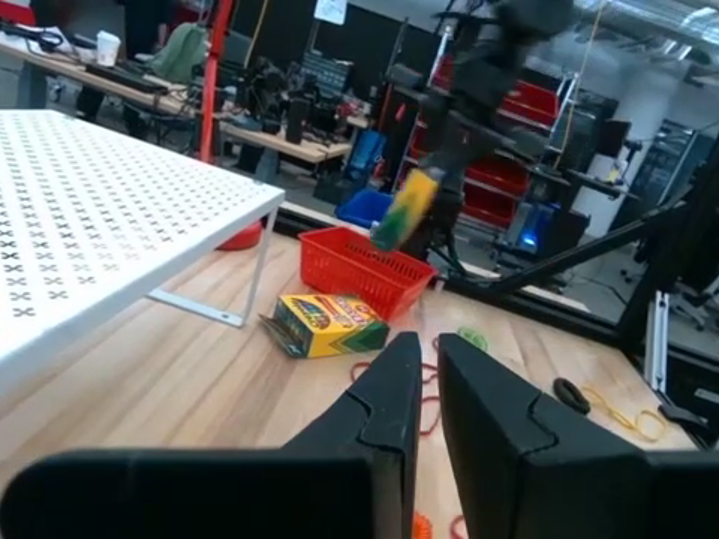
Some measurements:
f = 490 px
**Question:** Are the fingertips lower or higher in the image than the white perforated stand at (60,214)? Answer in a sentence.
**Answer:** In the image, the fingertips appear lower than the white perforated stand at (60,214).

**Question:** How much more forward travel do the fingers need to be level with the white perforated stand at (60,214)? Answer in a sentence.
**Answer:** Measured along the approach axis, the fingertips are short of the white perforated stand at (60,214) by 14.2 centimeters.

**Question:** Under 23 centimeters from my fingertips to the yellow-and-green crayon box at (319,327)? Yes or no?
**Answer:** No

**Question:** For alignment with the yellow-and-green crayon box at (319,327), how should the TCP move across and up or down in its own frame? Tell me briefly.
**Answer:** Go 7.3 centimeters to the left and 14.7 centimeters down.

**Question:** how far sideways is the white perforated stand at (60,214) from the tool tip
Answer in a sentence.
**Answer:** The horizontal offset in the image from the tool tip to the white perforated stand at (60,214) is 17.5 centimeters to the left.

